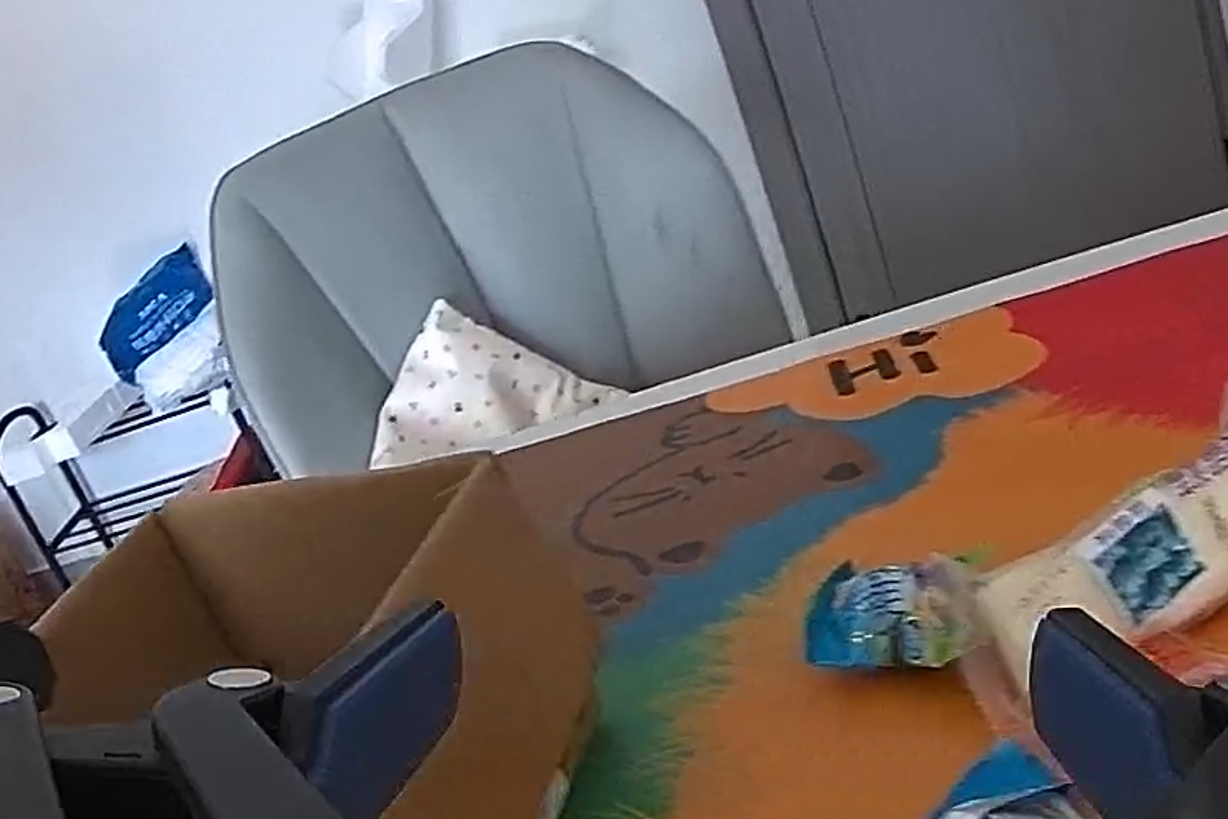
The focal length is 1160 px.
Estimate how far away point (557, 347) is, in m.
0.999
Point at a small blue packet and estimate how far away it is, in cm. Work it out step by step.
Location: (889, 619)
Opposite edges: (886, 566), (891, 666)
Apparent size = √((891 - 886)² + (666 - 566)²) = 100 px
Real size ≈ 3.0 cm
Depth = focal length · real size / apparent size = 1160 · 3.0 / 100 = 34.8 cm
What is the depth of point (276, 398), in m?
0.827
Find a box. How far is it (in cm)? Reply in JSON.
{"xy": [272, 577], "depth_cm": 36.4}
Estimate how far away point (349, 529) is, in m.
0.346
